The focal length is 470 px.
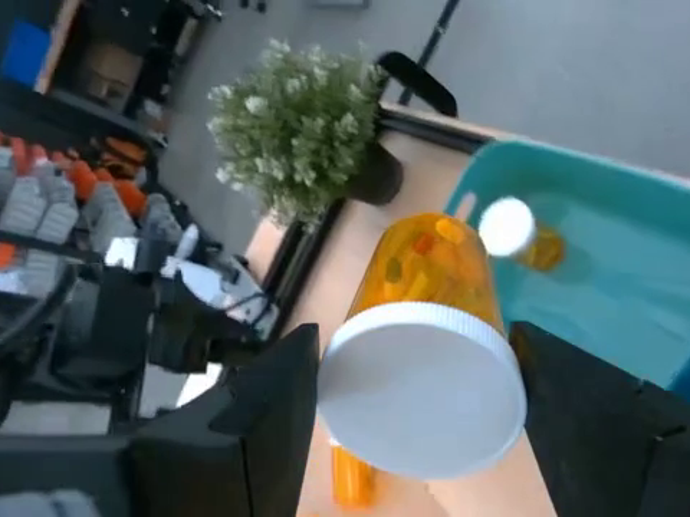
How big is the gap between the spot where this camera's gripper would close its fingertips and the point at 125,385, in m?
0.254

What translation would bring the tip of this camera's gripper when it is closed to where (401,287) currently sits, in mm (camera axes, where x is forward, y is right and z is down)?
(0, -2, -12)

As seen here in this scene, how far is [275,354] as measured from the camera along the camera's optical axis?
8.7 cm

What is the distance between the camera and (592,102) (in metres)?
1.274

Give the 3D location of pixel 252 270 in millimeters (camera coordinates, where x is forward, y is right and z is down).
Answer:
(744, -146, 20)

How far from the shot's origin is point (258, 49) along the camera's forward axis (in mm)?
3132

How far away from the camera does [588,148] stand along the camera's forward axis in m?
1.251

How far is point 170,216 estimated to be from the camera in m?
3.017

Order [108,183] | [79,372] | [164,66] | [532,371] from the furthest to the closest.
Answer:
[164,66], [108,183], [79,372], [532,371]

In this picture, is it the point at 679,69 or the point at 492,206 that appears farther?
the point at 679,69

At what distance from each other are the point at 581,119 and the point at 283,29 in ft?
7.219

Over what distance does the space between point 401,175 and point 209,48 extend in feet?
12.693

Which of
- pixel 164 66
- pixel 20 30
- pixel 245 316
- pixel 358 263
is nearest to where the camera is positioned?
pixel 358 263

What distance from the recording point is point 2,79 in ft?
11.772

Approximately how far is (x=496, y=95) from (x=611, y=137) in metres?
0.452

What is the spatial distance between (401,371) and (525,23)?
176.0 cm

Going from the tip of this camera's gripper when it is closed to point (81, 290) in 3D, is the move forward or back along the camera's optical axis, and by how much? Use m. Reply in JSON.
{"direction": "forward", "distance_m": 0.164}

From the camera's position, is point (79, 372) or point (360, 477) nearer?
point (79, 372)

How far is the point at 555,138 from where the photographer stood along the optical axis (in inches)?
52.55

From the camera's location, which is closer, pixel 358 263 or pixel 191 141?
pixel 358 263

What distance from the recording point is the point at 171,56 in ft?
13.511

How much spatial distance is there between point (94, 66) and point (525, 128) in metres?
3.701

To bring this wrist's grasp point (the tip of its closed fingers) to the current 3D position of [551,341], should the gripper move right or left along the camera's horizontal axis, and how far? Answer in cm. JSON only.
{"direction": "right", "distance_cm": 2.5}

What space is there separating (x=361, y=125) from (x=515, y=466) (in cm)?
32.2

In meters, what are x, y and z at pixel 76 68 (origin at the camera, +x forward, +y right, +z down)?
(3.768, -2.127, -1.514)

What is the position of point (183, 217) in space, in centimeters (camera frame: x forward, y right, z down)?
(315.8, -107.9, -27.4)

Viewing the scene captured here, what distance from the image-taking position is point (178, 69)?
169.79 inches
